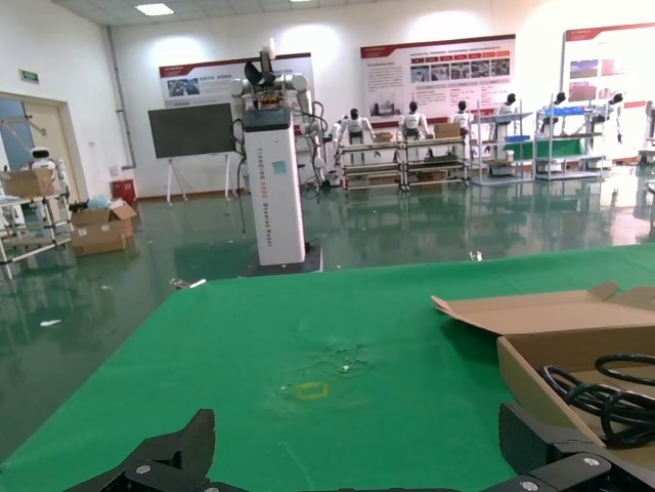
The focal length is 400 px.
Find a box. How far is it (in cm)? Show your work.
Position in the image: (18, 183)
Edges: (26, 170), (28, 196)
Apparent size = √((28 − 26)² + (196 − 170)²) = 26 px
Physical size ≈ 28.5 cm
Distance from the camera = focal length × physical size ÷ apparent size = 400 × 28.5 ÷ 26 = 438.5 cm
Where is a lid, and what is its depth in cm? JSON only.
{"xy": [597, 308], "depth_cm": 64.7}
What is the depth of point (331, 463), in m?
0.401
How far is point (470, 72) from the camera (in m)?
6.282
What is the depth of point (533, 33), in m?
6.102
